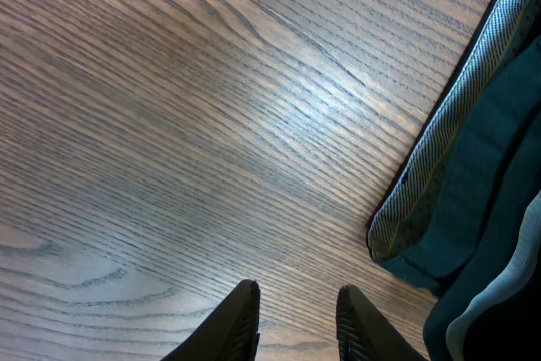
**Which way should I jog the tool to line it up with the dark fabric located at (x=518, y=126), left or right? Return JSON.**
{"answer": "right"}

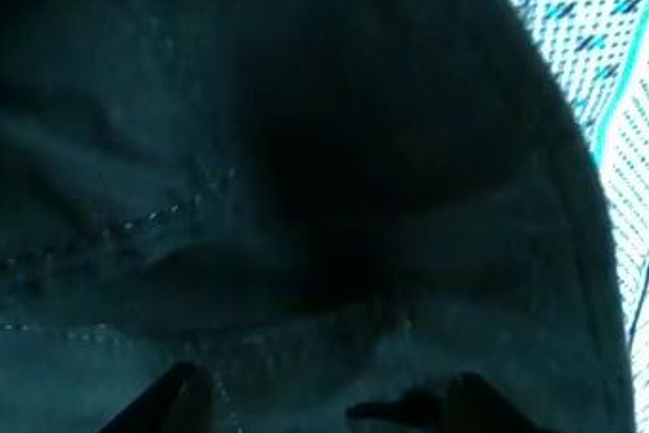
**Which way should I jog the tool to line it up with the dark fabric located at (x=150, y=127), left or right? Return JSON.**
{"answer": "left"}

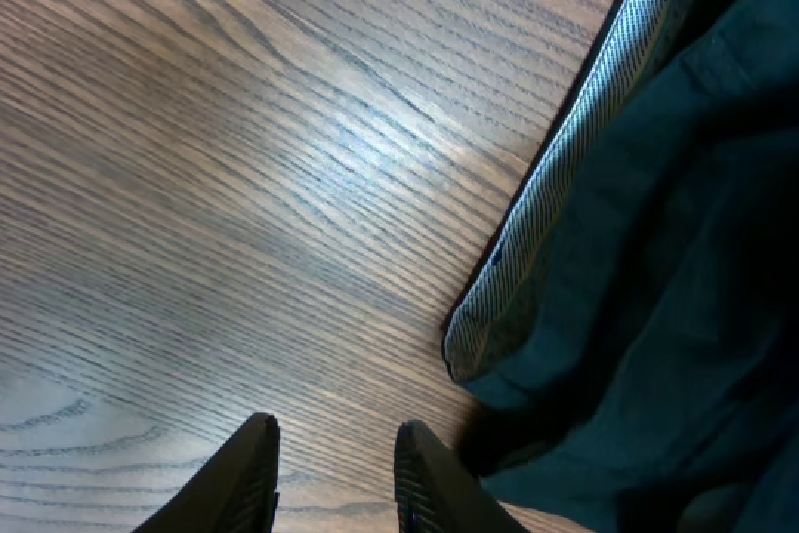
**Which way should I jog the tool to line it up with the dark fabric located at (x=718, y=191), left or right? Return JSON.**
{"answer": "right"}

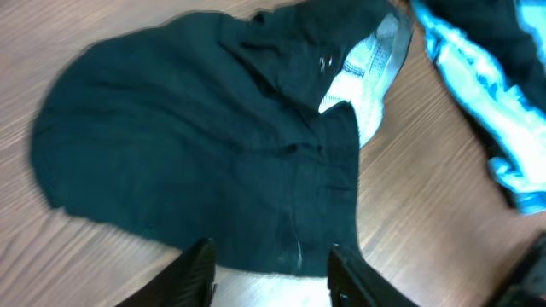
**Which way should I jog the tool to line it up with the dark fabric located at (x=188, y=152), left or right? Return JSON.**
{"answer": "left"}

